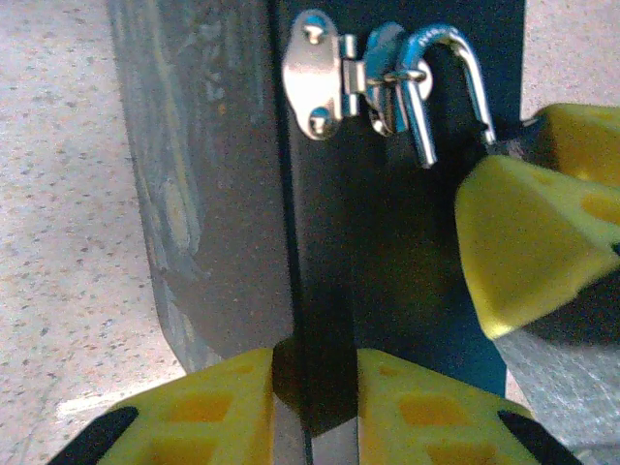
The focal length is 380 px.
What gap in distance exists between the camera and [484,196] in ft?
0.284

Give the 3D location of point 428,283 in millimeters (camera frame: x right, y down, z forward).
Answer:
(31, 14, 99)

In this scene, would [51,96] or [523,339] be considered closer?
[523,339]

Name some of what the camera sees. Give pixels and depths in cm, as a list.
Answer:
- shackle [455, 58]: 8.8 cm
- box [387, 242]: 9.0 cm
- hasp [320, 73]: 6.8 cm

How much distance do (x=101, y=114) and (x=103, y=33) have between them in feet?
0.140

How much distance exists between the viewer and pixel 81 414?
0.224m

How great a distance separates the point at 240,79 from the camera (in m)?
0.077

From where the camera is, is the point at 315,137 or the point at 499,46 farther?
the point at 499,46

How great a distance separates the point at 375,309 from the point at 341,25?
0.205ft

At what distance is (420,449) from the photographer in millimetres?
54

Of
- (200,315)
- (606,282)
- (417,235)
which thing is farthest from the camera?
(200,315)

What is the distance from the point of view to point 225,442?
5.5 centimetres

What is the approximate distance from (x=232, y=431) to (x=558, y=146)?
0.107 m

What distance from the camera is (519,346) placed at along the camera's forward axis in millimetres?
80

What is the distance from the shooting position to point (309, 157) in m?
0.070

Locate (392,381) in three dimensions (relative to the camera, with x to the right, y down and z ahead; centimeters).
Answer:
(1.6, 2.9, 7.2)

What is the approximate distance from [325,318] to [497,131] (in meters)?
0.068

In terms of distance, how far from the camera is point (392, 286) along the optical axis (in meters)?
0.093
